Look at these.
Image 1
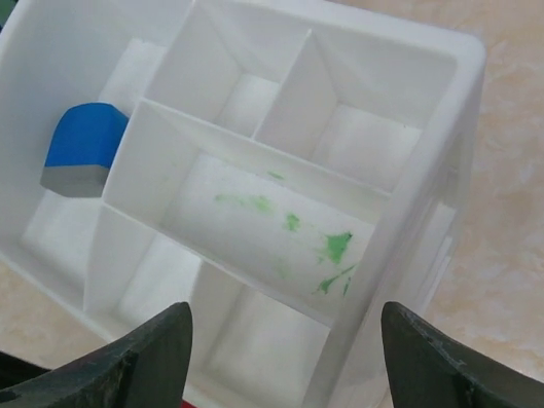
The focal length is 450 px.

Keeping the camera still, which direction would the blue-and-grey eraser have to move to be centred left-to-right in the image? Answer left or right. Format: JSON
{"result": "right"}
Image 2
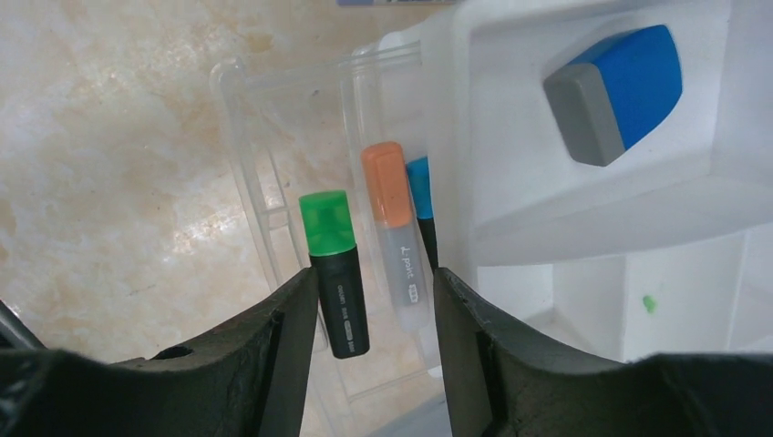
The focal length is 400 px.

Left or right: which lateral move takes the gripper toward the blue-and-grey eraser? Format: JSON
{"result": "right"}
